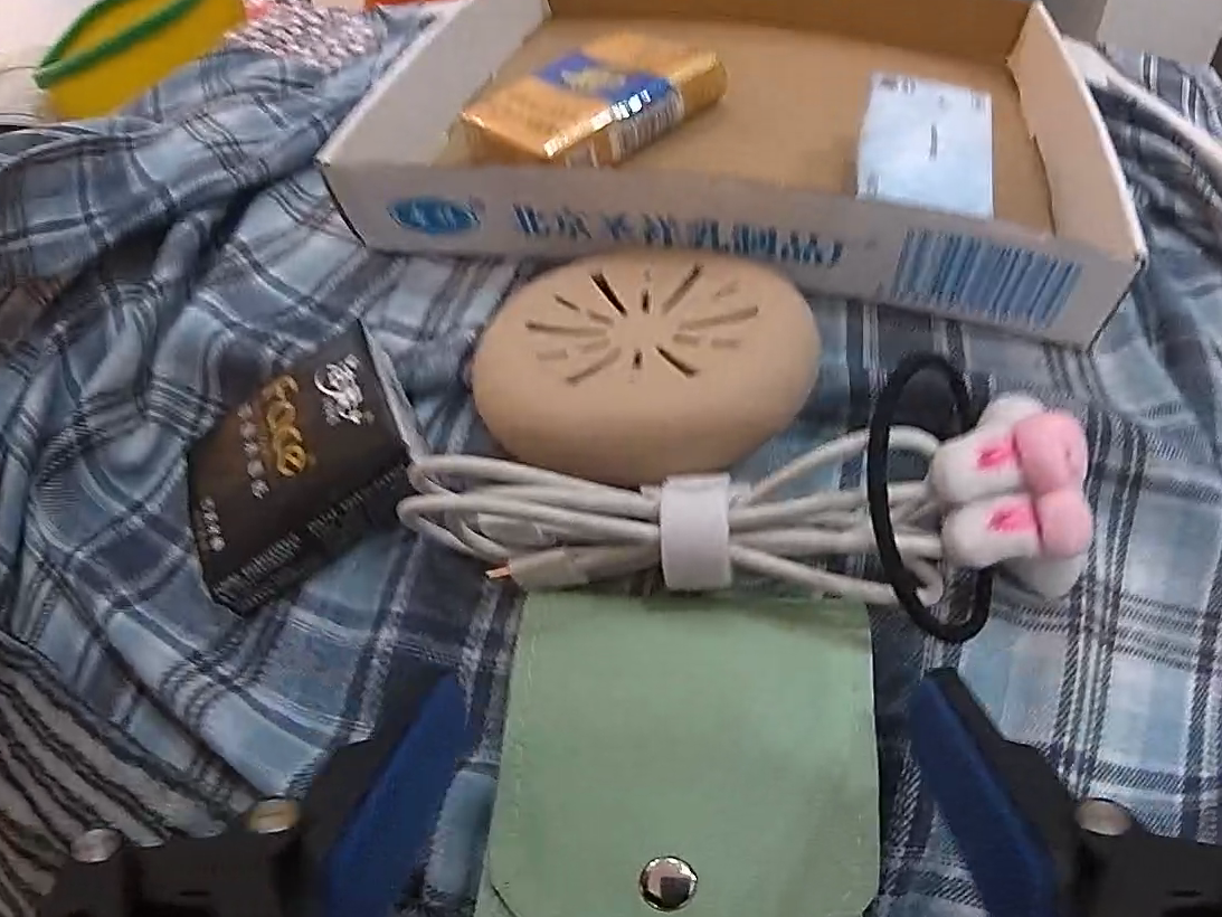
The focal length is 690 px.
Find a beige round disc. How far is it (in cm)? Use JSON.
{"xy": [628, 365], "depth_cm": 14.9}
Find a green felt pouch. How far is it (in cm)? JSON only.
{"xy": [709, 734], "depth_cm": 12.0}
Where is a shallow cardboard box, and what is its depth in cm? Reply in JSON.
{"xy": [752, 7], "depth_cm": 26.4}
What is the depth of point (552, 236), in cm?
18.9
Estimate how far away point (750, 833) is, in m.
0.110
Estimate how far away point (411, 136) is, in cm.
21.4
